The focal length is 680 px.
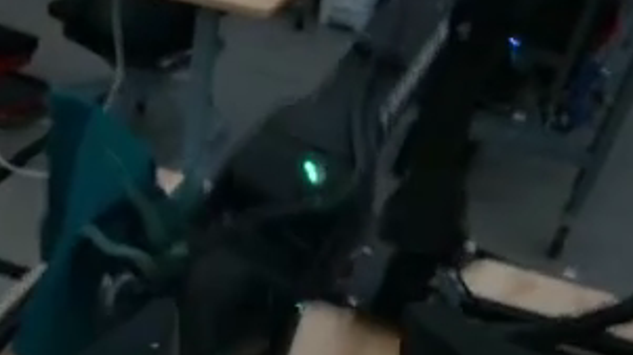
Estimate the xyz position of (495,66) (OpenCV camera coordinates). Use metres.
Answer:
(0.134, -0.085, 0.549)

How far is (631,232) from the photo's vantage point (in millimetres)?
2980

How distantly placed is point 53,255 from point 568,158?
2.663m

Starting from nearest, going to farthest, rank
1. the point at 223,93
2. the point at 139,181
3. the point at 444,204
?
the point at 139,181
the point at 444,204
the point at 223,93

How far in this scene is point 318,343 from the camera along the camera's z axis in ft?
2.457

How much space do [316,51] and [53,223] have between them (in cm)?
413.6

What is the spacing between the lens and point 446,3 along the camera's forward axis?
45.8 centimetres

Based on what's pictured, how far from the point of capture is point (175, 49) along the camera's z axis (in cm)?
284.3

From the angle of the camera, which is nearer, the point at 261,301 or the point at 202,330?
the point at 202,330

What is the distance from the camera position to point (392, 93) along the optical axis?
409mm

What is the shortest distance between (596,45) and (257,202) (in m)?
3.533

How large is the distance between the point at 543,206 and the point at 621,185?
50.5 centimetres

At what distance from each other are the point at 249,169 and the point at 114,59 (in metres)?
2.668

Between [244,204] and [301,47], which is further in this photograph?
[301,47]

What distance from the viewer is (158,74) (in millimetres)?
2981

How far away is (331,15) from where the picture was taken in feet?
17.795

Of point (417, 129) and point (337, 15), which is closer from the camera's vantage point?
point (417, 129)

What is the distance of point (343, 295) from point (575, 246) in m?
2.203

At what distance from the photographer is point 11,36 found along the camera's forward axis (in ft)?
10.071

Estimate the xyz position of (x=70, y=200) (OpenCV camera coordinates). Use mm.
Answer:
(-211, 19, 562)

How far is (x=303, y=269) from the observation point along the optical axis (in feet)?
1.130

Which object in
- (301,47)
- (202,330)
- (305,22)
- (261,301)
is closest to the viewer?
(202,330)

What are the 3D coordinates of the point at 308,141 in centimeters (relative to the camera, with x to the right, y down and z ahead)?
(-0.6, -1.9, 37.8)
